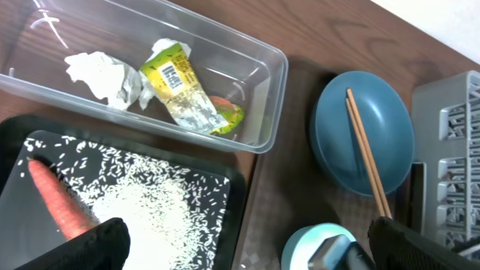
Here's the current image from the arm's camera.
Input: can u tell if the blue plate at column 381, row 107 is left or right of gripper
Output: Right
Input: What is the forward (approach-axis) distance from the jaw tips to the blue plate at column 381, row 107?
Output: 37.0cm
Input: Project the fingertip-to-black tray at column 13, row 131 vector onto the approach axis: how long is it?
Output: 18.9cm
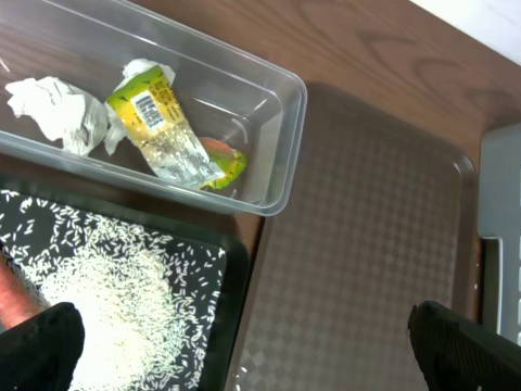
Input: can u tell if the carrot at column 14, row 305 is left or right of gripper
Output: Left
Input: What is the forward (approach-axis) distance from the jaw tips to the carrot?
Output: 14.2cm
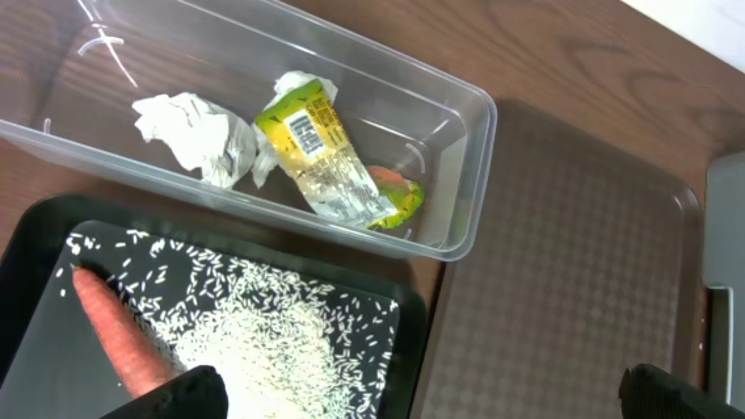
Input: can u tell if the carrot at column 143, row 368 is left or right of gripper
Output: Left
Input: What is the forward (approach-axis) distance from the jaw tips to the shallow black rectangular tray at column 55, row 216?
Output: 19.7cm
